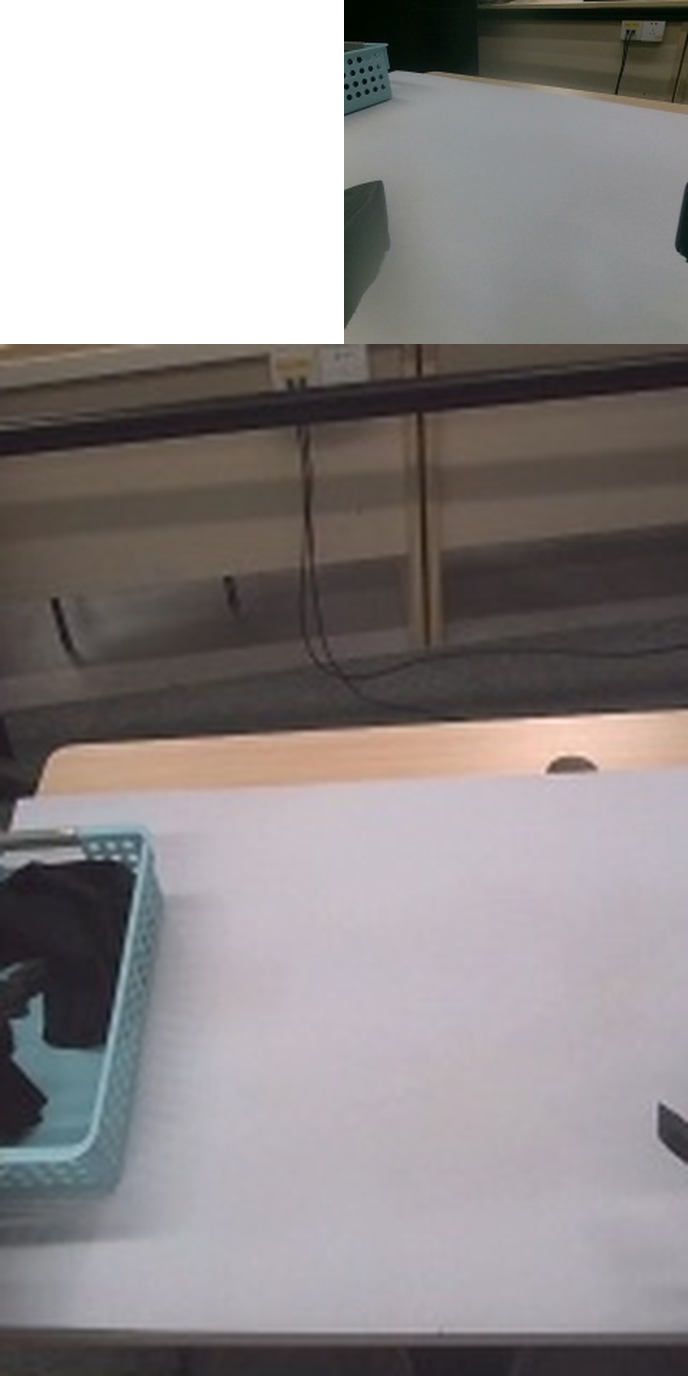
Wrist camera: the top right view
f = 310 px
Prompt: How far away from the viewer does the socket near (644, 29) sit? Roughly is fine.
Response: 51 inches

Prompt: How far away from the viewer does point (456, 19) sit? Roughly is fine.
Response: 50 inches

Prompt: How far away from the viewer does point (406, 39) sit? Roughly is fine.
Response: 42 inches

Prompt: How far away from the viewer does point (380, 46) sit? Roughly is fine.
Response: 18 inches

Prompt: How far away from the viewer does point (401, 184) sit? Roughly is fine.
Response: 11 inches

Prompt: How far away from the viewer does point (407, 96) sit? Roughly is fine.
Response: 20 inches

